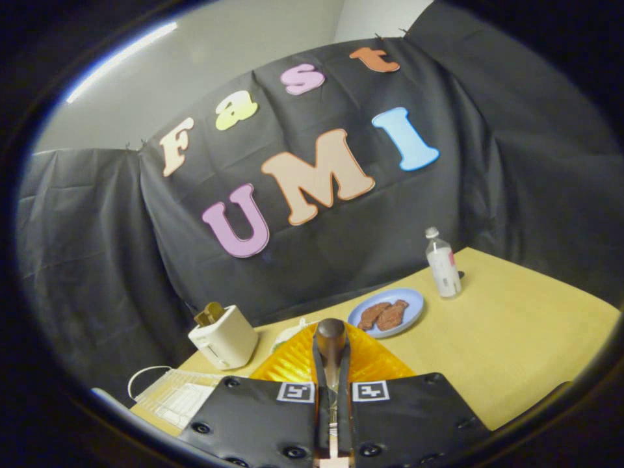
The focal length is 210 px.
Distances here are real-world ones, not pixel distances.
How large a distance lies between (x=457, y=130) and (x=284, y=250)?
0.877 m

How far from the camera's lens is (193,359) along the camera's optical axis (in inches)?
23.68

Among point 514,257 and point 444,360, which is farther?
point 514,257

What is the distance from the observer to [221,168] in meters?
0.853

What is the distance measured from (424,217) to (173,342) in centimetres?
129.7

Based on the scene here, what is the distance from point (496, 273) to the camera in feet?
1.249

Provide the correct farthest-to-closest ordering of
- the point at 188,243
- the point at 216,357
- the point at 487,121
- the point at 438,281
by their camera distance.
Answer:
the point at 188,243
the point at 487,121
the point at 216,357
the point at 438,281

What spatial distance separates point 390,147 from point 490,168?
410 millimetres

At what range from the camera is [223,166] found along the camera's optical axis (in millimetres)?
851

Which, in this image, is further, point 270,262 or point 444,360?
point 270,262

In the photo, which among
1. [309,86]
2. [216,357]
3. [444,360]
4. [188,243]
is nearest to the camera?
[444,360]

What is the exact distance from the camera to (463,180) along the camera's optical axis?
1.962ft

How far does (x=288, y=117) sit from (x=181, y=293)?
1.103 meters

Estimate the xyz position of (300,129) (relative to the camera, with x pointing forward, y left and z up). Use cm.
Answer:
(75.9, 5.6, 48.3)

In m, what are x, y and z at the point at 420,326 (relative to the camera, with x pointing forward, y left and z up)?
(0.362, -0.223, -0.222)

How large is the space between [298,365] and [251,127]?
98.5 cm

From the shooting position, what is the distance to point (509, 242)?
557 mm

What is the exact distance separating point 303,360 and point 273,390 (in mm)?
35

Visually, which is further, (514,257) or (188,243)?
(188,243)

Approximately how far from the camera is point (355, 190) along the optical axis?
0.749m

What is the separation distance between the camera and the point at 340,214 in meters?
0.773

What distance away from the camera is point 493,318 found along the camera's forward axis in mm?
259

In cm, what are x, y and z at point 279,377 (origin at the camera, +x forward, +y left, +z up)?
(7.8, 1.8, -7.7)
